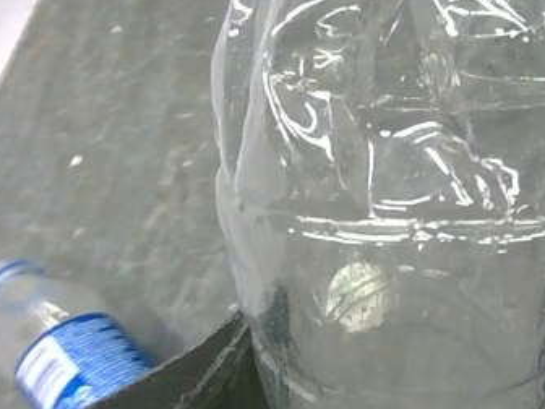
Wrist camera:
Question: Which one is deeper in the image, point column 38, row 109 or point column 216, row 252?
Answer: point column 38, row 109

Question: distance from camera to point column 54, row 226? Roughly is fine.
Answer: 0.51 metres

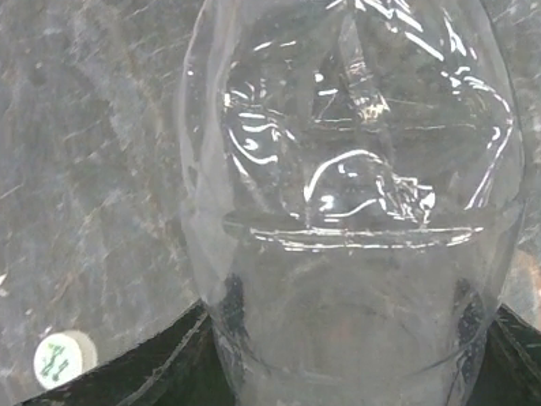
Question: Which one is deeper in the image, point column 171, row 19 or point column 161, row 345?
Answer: point column 171, row 19

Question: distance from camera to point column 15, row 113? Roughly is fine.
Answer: 0.36 metres

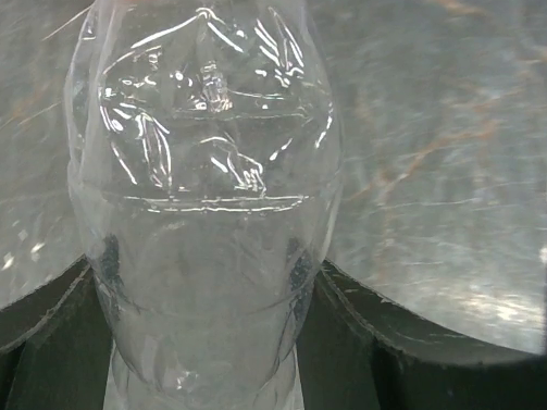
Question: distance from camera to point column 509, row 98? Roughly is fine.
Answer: 0.33 metres

